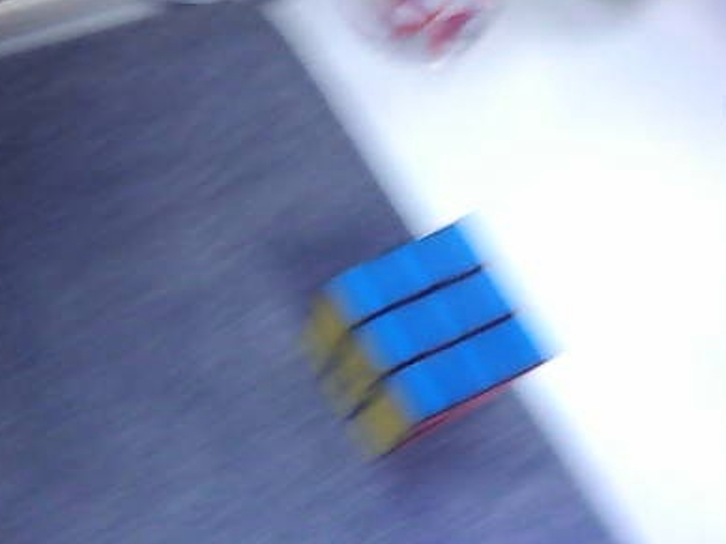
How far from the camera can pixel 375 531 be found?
0.989 ft

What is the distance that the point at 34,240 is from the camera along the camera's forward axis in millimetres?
324

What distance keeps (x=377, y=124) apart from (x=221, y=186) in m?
0.094

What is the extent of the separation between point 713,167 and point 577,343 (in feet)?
0.426

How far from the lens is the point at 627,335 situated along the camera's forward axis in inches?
15.25

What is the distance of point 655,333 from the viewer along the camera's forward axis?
39.1cm

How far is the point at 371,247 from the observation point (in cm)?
35.6

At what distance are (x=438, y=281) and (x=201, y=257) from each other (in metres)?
0.102

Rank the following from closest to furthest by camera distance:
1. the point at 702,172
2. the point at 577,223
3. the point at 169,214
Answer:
the point at 169,214 → the point at 577,223 → the point at 702,172

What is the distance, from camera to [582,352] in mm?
379

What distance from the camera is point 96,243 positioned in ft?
1.078

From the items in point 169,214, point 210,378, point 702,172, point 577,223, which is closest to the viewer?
point 210,378

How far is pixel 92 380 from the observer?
305mm

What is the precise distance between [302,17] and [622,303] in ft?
0.681

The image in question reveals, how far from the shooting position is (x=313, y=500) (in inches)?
11.89

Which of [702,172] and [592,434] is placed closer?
[592,434]

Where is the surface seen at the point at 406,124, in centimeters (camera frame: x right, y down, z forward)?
(2.1, -7.1, 41.6)

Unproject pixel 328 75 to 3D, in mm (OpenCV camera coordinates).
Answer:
(-16, -89, 391)

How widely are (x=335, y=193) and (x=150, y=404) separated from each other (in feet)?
0.397

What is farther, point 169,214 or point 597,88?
point 597,88

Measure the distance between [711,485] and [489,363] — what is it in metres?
0.145

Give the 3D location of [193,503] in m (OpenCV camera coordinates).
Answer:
(-0.060, 0.082, 0.293)

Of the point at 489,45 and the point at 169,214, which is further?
the point at 489,45
